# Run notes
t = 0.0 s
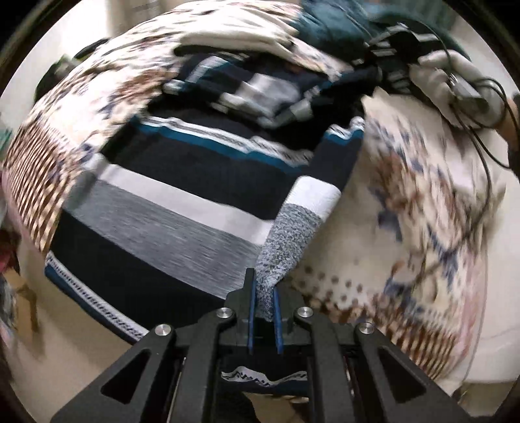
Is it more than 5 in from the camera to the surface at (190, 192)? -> yep
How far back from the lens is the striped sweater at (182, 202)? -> 8.0 in
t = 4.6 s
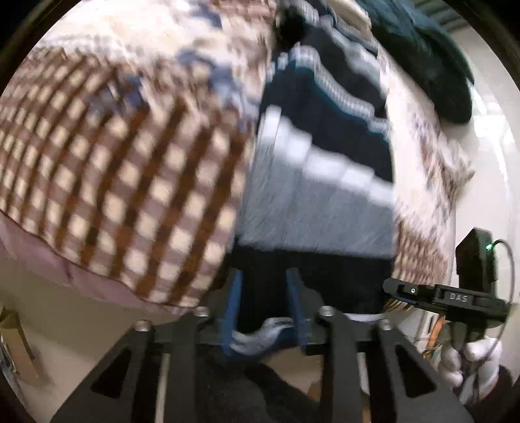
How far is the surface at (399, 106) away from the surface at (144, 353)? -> 22.6 in
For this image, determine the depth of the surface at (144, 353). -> 1.9 in
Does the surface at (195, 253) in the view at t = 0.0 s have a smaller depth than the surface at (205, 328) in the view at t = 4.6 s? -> nope
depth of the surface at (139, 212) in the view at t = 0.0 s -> 7.7 in
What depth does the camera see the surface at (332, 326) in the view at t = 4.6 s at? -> 2.6 in
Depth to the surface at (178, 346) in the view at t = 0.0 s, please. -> 2.5 in
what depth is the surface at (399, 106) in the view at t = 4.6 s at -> 13.4 in
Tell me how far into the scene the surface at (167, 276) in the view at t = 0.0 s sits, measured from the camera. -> 7.1 in
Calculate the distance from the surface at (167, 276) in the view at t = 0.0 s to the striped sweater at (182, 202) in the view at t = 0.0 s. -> 3.2 in
